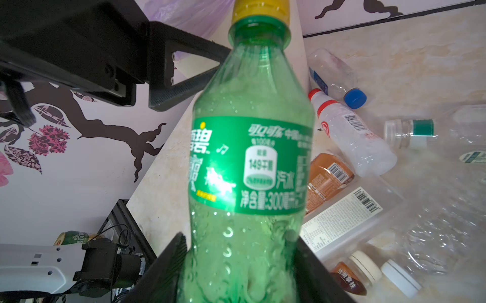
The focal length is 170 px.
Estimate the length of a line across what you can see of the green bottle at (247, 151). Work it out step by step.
True size ≈ 4.8 cm
Edges: (190, 147), (309, 157)
Size in pixels = √((309 - 190)² + (157 - 147)²) = 119 px
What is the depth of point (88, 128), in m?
0.554
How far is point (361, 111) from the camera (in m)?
0.328
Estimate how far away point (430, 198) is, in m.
0.227
